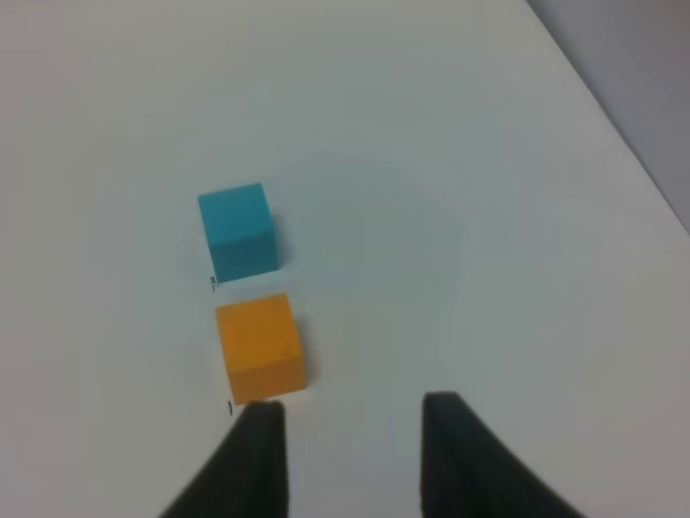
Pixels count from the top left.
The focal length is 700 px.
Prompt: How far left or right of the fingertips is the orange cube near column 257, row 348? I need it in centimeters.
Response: 3cm left, approximately.

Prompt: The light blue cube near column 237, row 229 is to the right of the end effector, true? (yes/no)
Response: no

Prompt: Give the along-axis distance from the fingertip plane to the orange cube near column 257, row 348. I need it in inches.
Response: 9in.

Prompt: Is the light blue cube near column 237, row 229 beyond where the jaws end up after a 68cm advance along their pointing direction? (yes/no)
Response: no

